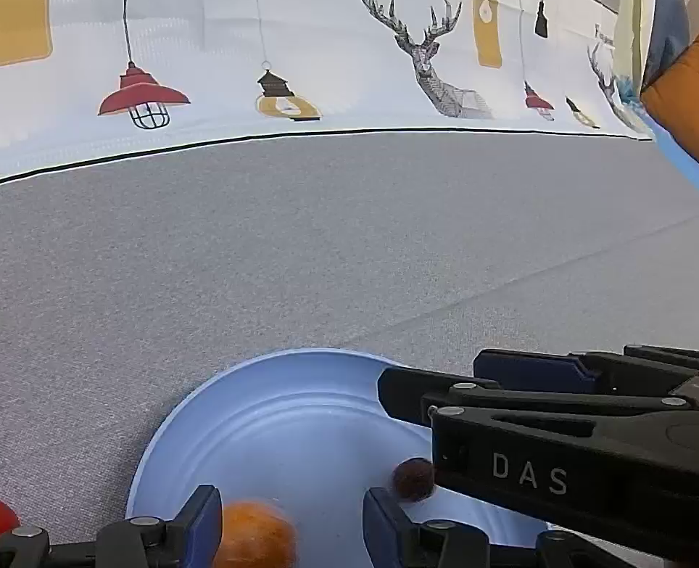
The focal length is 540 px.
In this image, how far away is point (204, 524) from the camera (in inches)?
4.24

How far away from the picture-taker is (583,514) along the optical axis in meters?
0.101

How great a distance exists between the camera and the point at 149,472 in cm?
19.5

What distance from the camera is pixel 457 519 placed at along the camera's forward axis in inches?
9.76

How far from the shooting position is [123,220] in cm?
32.3

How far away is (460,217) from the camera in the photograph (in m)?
0.463

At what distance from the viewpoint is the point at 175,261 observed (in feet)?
1.030

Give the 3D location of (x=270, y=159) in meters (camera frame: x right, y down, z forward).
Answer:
(-0.061, -0.100, 0.423)

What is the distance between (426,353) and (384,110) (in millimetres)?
328

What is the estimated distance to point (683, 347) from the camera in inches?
18.35

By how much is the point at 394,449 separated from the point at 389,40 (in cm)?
50.6

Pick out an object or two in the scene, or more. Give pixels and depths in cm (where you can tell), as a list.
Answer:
- light blue plate (281,406): 25.3 cm
- white printed cloth band (165,64)
- date (412,479): 24.5 cm
- blurred orange fruit (251,560): 16.7 cm

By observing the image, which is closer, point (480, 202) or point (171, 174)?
point (171, 174)

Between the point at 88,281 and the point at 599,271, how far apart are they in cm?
44.7

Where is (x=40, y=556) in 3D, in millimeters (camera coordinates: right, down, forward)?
(-52, 44, 71)

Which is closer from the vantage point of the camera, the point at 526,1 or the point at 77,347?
the point at 77,347

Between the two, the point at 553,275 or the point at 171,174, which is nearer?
the point at 171,174

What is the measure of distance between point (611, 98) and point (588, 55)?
0.142m
